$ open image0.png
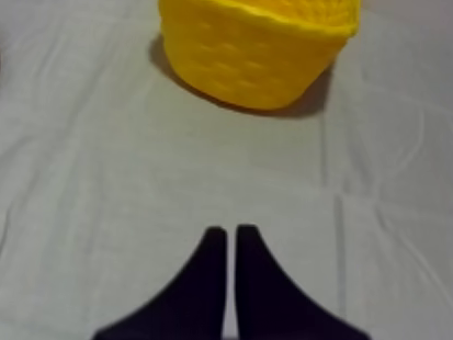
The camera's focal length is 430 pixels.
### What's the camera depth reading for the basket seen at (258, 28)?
About 30.9 centimetres.

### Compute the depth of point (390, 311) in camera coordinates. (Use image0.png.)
Estimated at 28.4 centimetres.

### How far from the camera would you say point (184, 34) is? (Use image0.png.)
It's 33.9 centimetres away.

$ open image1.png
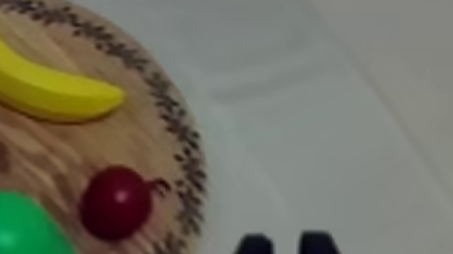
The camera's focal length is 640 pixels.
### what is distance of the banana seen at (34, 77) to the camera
Roughly 44.6 centimetres from the viewpoint.

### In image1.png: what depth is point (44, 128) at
Somewhere near 46.7 centimetres.

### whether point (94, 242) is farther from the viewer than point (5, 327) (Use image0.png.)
yes

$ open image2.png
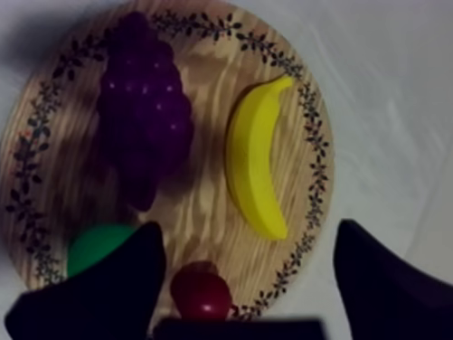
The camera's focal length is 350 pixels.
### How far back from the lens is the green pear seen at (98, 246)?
It's 21.2 centimetres away.

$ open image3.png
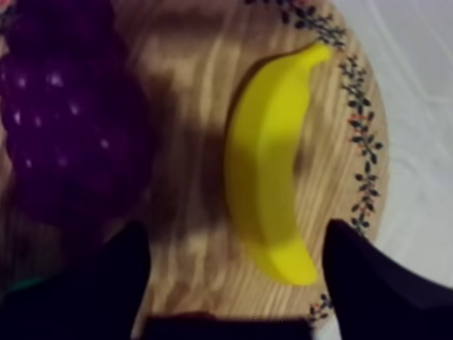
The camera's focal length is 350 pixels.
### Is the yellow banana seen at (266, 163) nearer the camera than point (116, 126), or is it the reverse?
It looks like point (116, 126) is nearer.

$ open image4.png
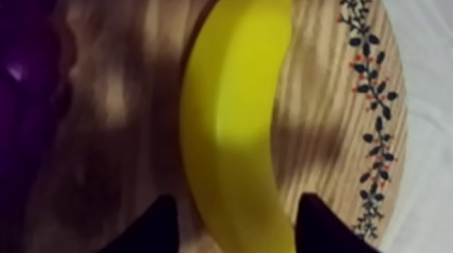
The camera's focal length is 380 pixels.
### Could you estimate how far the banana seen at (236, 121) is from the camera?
That's 12.8 centimetres.

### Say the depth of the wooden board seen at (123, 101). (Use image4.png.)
14.3 centimetres or so.

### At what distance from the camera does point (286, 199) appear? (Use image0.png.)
Around 33.2 centimetres.

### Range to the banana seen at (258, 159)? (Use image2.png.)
It's roughly 27.4 centimetres from the lens.

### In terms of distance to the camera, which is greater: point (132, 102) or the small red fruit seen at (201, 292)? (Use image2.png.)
The small red fruit seen at (201, 292) is further.

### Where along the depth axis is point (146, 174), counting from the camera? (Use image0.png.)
Somewhere near 32.1 centimetres.

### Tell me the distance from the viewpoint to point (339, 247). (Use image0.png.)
31.3 centimetres from the camera.

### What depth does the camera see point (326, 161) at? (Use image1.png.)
57.6 centimetres, roughly.

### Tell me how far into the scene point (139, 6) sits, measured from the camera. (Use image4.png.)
13.6 centimetres or so.

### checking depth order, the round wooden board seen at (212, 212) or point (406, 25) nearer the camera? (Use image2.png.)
That would be the round wooden board seen at (212, 212).

